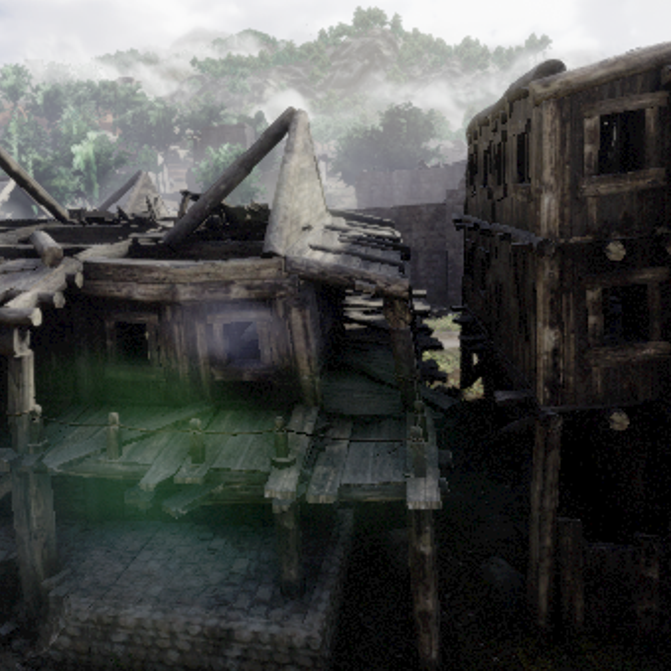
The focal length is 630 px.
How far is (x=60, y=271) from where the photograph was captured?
12308 millimetres

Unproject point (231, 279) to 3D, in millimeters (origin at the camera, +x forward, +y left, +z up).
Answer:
(12506, 2105, 1165)

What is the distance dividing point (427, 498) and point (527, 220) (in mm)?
5338

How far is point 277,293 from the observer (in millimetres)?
12377

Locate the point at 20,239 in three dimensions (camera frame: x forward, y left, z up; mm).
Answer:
(18844, 9947, 3025)

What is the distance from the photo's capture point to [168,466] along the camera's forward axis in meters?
11.0

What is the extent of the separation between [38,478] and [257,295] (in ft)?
17.1

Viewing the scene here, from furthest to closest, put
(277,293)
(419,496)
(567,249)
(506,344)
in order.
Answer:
(506,344), (277,293), (567,249), (419,496)

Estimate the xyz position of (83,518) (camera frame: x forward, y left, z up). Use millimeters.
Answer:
(14105, 5594, -3963)

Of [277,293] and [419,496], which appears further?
[277,293]

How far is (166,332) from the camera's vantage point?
13.0 meters

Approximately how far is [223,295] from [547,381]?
20.1ft

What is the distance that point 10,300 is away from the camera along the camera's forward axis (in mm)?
10969

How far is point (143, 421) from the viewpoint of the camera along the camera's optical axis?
41.4 feet

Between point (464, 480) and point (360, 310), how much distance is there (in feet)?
22.4

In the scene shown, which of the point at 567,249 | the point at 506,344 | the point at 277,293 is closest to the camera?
the point at 567,249

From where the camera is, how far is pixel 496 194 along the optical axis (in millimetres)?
14393

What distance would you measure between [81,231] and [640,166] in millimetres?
15676

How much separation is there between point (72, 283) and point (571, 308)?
935 centimetres

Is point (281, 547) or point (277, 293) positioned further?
point (277, 293)

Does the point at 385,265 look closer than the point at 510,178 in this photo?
No

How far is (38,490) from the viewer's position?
37.5ft

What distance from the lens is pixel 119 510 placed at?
14024 mm
